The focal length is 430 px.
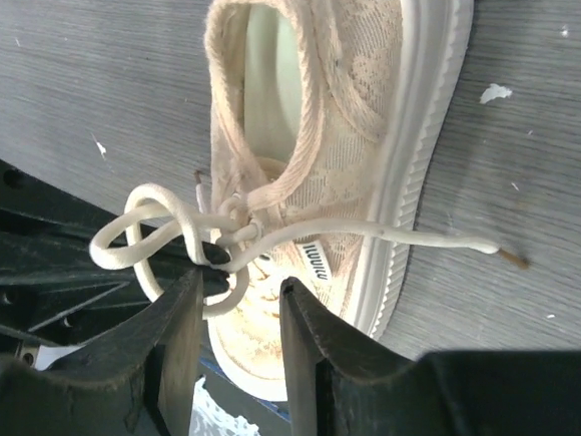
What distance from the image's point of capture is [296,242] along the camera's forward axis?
6.54 inches

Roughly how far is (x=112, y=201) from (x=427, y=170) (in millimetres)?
262

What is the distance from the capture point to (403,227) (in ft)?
0.657

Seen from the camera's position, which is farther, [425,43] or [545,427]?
[425,43]

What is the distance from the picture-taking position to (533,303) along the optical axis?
0.639 feet

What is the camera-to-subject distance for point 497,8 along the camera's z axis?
6.39 inches

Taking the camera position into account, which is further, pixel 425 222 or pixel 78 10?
pixel 78 10

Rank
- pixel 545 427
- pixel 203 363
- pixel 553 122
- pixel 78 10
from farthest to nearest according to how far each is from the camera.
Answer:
pixel 203 363 → pixel 78 10 → pixel 553 122 → pixel 545 427

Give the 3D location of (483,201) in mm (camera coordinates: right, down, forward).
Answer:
(81, -7, 191)

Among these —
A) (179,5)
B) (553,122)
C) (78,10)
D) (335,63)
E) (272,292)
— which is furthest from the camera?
(78,10)

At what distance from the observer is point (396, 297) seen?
223 mm

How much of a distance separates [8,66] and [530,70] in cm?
40.4

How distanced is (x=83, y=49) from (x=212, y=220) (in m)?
0.222

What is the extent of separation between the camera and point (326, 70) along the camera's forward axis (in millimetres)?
129

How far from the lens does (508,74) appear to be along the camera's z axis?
168 mm

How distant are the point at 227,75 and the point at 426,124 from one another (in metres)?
0.079

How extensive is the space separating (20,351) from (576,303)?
0.227 meters

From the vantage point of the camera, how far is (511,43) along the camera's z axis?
164 millimetres

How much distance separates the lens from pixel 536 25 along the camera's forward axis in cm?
15.8

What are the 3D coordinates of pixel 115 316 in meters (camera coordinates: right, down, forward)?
(-0.073, 0.041, 0.173)

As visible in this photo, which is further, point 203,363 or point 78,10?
point 203,363

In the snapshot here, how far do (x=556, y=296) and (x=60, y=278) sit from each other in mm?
193

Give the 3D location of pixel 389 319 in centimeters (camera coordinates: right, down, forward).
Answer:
(5.2, 5.4, 23.6)
